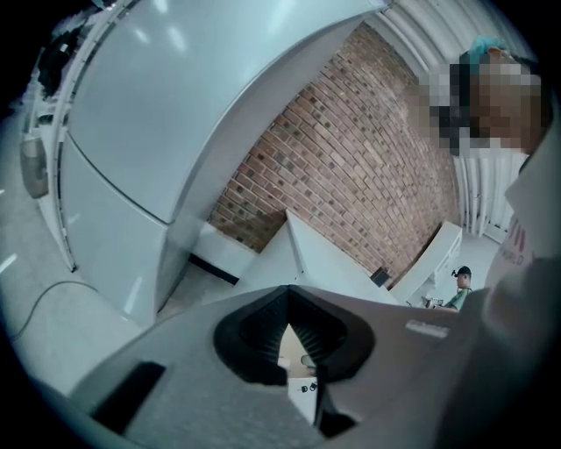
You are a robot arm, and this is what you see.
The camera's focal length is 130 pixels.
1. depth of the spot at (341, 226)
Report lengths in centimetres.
96.4 cm.
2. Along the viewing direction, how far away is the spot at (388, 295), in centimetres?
86.2 cm.
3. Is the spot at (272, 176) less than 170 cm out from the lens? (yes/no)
Yes.
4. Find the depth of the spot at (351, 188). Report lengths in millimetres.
866 mm.
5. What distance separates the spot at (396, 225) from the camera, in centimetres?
104.5 cm.
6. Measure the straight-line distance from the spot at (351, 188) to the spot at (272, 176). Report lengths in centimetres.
55.8 cm.
